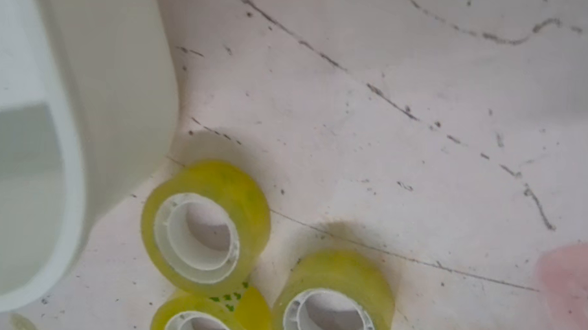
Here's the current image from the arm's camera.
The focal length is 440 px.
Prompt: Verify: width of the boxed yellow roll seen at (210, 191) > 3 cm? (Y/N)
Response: Y.

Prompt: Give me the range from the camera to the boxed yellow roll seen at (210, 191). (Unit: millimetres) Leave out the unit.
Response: 157

